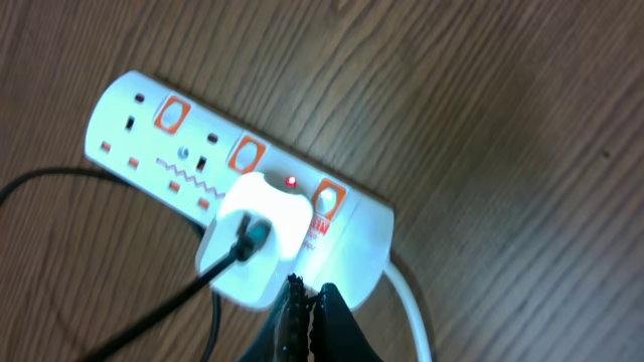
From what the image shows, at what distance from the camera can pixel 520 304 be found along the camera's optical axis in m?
0.199

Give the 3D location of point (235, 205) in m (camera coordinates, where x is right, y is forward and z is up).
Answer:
(-0.042, 0.163, -0.013)

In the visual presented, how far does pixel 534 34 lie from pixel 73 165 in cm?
32.0

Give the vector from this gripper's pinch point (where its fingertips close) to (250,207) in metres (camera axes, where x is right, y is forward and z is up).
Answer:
(-0.034, 0.065, 0.021)

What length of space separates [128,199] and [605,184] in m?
0.309

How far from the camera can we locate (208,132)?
0.641 feet

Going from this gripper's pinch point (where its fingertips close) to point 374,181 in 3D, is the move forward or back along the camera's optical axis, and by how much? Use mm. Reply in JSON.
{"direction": "forward", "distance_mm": 110}

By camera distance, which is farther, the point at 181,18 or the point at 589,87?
the point at 181,18

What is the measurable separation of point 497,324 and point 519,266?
0.039 meters

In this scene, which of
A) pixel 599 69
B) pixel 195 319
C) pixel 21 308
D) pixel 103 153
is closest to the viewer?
pixel 599 69

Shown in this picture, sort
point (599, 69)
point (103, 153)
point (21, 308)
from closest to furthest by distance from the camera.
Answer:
1. point (599, 69)
2. point (103, 153)
3. point (21, 308)

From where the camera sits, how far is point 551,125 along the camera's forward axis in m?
0.184

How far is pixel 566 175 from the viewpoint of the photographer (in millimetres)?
186

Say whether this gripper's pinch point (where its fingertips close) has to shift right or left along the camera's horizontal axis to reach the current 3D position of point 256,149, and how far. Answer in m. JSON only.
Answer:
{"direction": "left", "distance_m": 0.037}

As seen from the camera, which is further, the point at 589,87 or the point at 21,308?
the point at 21,308

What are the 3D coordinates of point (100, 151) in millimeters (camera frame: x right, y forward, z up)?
(-142, 210, 18)

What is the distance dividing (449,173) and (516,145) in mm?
40

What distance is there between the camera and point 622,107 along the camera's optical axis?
17.7 cm

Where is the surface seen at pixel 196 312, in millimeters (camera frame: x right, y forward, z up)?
(-91, 241, -99)

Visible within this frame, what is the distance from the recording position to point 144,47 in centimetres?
22.3

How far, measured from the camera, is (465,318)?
0.206 m

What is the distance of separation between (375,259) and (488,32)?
143 mm

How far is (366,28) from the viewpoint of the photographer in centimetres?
19.6

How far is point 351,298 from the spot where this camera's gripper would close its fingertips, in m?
0.104

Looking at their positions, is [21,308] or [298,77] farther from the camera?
[21,308]

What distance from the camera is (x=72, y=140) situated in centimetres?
24.3

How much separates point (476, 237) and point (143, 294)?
0.242 m
